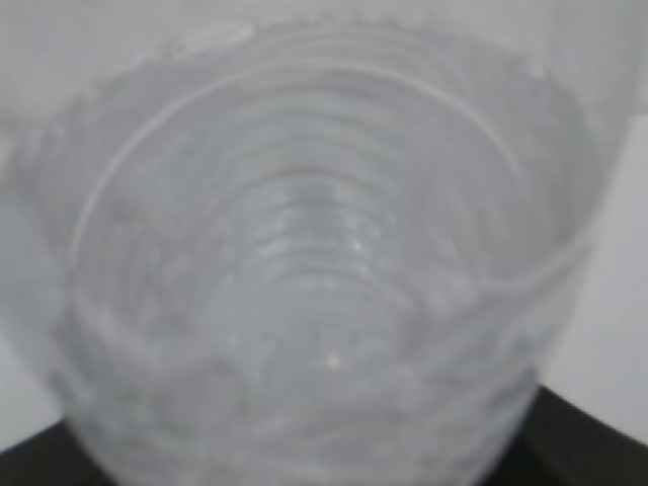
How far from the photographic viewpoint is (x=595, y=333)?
0.242 metres

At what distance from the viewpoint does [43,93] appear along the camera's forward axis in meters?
0.435

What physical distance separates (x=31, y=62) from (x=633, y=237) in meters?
0.463

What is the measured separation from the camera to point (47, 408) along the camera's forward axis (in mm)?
235

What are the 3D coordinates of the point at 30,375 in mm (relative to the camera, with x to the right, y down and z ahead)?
(-148, 75, 250)

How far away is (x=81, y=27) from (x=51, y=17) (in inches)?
0.91

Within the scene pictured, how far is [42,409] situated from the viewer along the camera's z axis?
9.24 inches

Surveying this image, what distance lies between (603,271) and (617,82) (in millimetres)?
196

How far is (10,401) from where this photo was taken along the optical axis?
0.784 feet

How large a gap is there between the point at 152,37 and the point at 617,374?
383mm

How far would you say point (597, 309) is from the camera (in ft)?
0.831

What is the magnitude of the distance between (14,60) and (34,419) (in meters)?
0.318

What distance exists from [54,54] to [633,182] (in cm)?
44.7

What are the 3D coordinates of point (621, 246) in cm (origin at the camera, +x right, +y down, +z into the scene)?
(16.8, 1.2, 28.6)

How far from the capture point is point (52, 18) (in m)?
0.389

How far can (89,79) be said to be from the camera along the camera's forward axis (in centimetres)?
42.2

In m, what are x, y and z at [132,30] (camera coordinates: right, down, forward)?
(-0.152, -0.152, 0.392)

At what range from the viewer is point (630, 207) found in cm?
31.2
